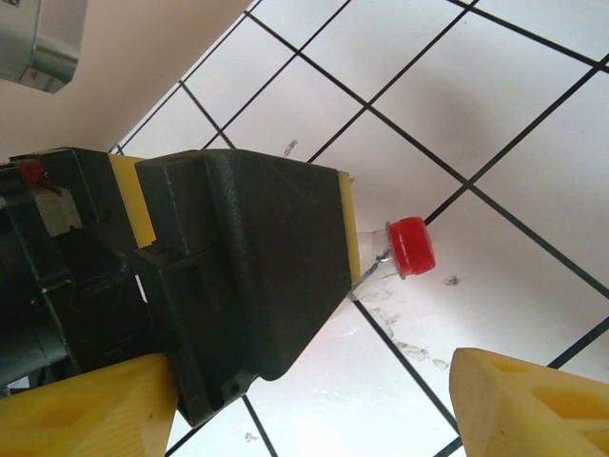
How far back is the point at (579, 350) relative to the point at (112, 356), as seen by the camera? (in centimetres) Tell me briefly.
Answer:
Around 9.4 cm deeper.
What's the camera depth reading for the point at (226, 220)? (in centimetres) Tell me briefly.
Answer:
Roughly 8.3 cm from the viewpoint.
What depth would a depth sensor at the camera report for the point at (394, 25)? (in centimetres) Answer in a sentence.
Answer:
That's 29.7 cm.
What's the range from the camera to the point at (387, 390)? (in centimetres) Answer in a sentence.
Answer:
It's about 21.4 cm away.
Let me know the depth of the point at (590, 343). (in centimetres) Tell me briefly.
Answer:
Roughly 18.0 cm.
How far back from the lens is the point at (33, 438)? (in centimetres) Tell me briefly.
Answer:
Around 5.8 cm.
